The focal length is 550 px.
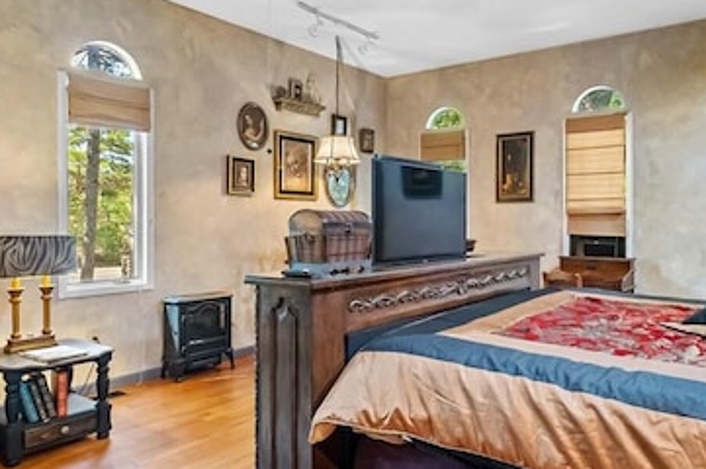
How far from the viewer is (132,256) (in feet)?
15.8

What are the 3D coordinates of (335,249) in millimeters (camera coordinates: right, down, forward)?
(-57, 59, 2138)

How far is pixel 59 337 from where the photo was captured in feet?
13.9

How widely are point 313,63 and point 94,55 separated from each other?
2.31 meters

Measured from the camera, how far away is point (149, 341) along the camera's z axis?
15.6ft

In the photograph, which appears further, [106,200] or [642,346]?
[106,200]

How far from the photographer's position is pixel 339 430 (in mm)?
2017

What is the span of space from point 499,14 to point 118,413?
4.42m

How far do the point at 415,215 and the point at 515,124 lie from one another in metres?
4.09

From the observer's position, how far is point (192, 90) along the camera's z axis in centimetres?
507

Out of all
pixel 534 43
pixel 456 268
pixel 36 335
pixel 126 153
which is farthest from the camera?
pixel 534 43

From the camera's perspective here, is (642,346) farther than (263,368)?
No

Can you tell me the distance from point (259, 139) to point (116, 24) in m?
1.55

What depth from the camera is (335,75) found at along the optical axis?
6488 mm

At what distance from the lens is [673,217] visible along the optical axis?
496 cm

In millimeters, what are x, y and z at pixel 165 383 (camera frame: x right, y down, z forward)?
(-1486, 1216, 4624)

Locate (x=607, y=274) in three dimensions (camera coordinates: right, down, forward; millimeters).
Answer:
(2470, 390, 5082)

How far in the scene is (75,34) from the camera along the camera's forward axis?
14.3 ft

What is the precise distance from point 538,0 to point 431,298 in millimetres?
3335

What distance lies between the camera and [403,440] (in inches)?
69.9

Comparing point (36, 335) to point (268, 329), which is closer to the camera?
point (268, 329)

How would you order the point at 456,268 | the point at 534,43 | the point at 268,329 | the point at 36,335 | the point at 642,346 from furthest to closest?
the point at 534,43 → the point at 36,335 → the point at 456,268 → the point at 268,329 → the point at 642,346

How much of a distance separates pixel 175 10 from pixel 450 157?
331 centimetres
